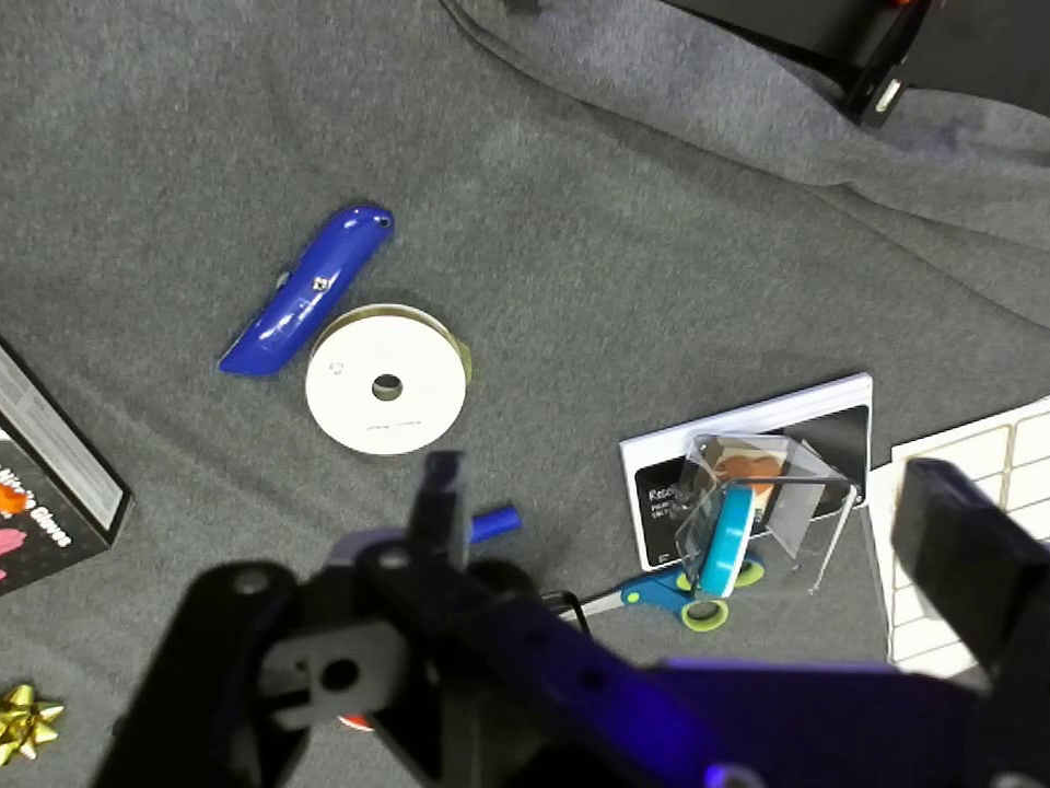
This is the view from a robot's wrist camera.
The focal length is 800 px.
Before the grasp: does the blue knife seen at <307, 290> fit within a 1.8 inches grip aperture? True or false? true
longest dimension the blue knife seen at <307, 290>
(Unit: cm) 13.6 centimetres
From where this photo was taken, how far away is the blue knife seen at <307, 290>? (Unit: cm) 48.5 centimetres
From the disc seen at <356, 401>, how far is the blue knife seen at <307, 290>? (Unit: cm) 7.8 centimetres
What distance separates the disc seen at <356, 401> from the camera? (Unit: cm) 52.0 centimetres
